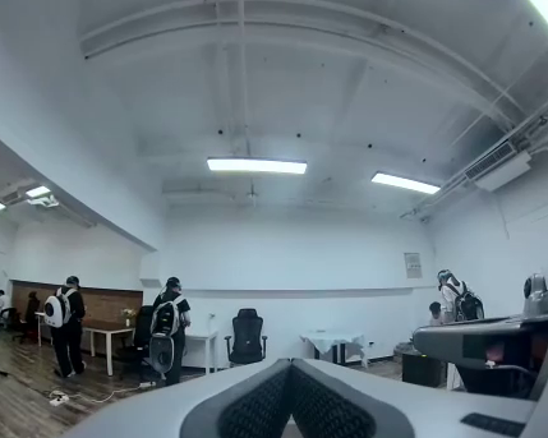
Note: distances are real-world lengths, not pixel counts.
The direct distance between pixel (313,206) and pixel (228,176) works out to 6 feet.
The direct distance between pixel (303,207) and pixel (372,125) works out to 7 feet.
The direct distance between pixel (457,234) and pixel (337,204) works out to 9 feet.
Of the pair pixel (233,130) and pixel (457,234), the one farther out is pixel (457,234).
